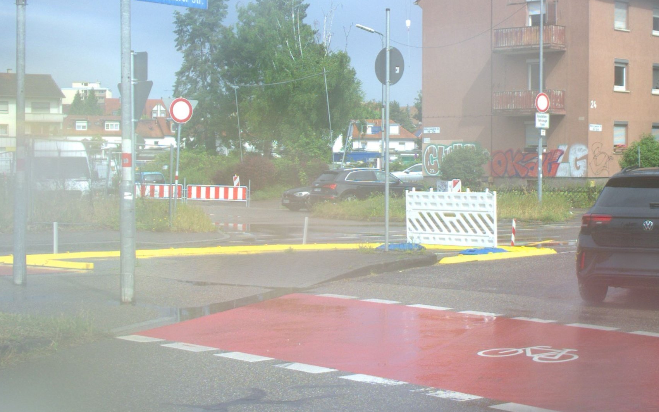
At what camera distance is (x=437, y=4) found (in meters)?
63.9

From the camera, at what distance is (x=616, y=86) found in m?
58.7

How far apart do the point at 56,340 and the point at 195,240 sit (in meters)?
15.9

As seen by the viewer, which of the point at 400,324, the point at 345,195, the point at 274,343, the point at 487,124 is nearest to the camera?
the point at 274,343

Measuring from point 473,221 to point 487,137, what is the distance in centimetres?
3928

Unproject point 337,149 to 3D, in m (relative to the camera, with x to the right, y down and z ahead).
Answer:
(0.42, -3.02, 72.05)

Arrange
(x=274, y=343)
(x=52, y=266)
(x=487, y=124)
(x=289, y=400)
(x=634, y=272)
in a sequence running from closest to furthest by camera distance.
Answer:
(x=289, y=400), (x=274, y=343), (x=634, y=272), (x=52, y=266), (x=487, y=124)

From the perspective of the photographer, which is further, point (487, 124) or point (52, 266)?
point (487, 124)

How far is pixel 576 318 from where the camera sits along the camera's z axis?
1387 cm

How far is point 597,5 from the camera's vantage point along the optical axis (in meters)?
57.8

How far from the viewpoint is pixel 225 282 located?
17.2 metres

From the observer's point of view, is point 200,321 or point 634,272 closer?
point 200,321

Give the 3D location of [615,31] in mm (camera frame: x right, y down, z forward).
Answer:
(12685, -7693, 58617)

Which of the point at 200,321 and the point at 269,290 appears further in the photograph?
the point at 269,290

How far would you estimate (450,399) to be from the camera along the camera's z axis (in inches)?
346

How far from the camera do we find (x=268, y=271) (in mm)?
17627

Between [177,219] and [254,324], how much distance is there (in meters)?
16.9

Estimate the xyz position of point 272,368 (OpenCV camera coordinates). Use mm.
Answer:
(-425, 1208, 9947)

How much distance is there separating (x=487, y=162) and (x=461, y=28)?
926 cm

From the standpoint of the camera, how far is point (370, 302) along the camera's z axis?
14.7 metres

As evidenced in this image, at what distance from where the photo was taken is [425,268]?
19323mm

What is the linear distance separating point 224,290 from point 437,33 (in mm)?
49157

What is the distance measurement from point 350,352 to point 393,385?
1.58m
